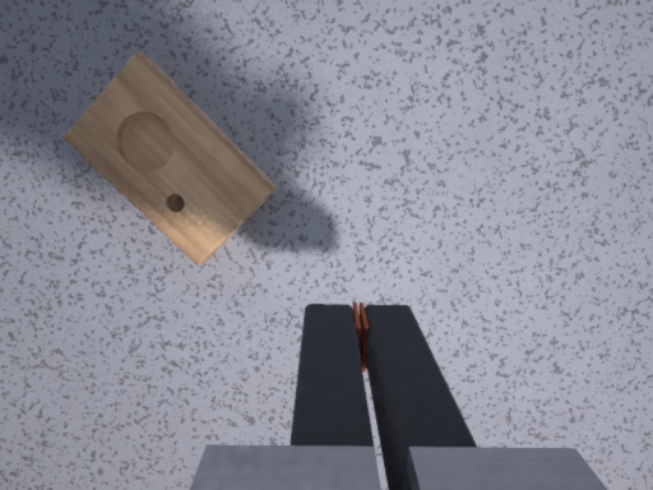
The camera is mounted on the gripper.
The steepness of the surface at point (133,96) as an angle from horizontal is 0°.
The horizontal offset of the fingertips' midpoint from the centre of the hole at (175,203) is 69 millimetres.
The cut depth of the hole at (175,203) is 7 millimetres.
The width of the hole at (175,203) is 6 millimetres.
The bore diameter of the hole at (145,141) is 19 millimetres.
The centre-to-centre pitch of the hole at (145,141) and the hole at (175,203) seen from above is 22 millimetres.
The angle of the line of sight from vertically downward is 10°.
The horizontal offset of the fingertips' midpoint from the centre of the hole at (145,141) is 87 millimetres.
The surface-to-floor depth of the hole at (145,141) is 3 millimetres.
